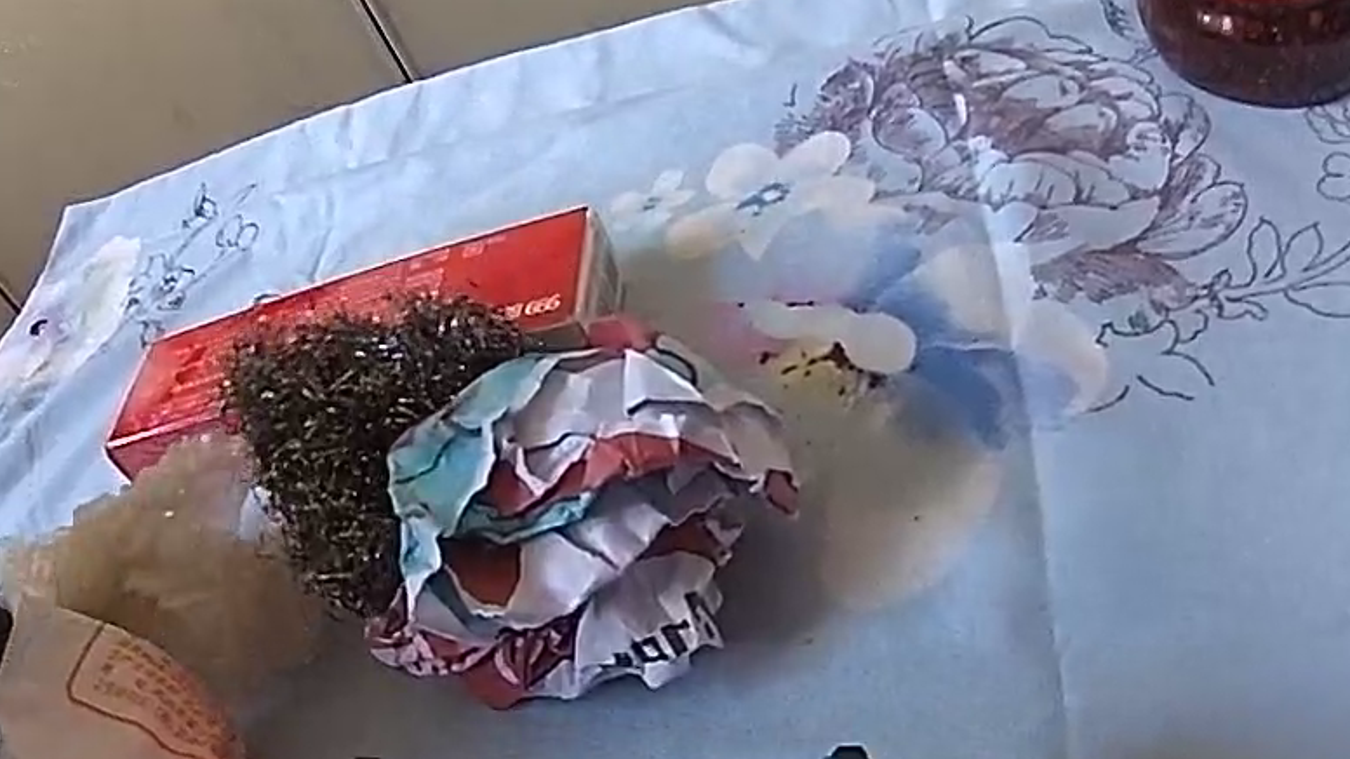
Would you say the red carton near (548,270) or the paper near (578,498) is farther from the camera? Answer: red carton
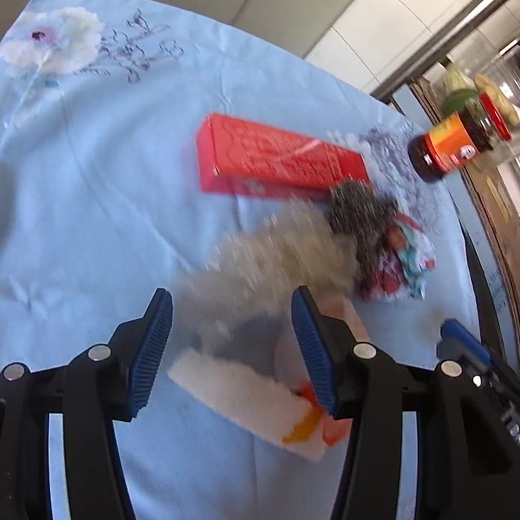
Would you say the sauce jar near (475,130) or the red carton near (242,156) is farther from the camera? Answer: sauce jar
